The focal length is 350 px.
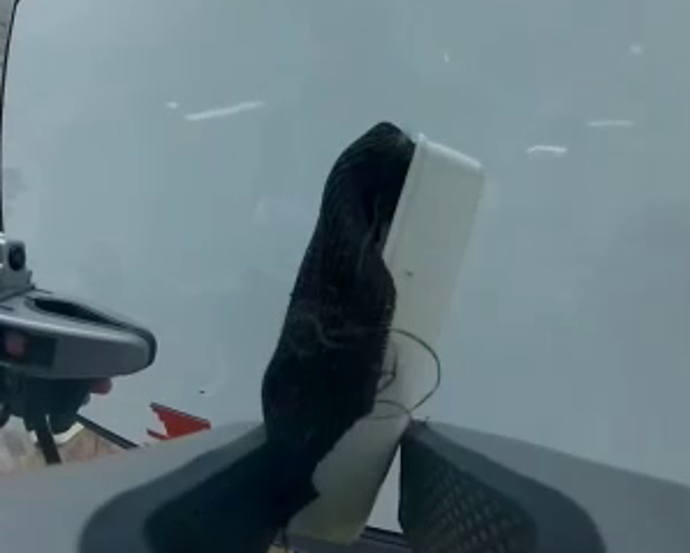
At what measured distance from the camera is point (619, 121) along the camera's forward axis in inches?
7.29

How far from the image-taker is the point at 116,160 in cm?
37.2

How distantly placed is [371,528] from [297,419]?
300 mm

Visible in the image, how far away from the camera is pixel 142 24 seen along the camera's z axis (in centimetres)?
33.2

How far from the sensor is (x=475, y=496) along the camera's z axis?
0.203 ft

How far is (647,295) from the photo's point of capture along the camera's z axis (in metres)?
0.20

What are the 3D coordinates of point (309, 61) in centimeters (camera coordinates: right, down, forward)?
(-3.1, -18.0, 26.2)

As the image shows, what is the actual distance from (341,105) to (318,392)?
240mm

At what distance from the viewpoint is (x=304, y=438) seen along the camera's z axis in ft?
0.28

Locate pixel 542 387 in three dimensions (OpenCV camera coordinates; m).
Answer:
(0.146, 0.084, 0.233)

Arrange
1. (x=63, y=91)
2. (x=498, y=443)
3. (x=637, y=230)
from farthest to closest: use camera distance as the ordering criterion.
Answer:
(x=63, y=91), (x=637, y=230), (x=498, y=443)

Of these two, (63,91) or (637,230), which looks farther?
(63,91)

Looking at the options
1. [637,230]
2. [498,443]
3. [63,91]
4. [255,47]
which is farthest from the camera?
[63,91]

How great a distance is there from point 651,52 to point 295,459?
31.1 centimetres

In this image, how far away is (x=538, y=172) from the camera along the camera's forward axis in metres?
0.21

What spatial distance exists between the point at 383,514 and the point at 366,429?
0.28 metres

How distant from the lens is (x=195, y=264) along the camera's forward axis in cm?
34.0

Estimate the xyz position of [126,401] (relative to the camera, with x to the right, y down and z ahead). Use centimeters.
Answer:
(-30.6, 17.8, 43.4)

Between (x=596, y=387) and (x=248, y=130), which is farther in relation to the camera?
(x=248, y=130)

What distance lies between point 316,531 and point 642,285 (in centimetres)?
24.6

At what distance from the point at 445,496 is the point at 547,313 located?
0.20 m

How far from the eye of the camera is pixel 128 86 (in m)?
0.35

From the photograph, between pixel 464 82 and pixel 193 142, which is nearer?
pixel 464 82
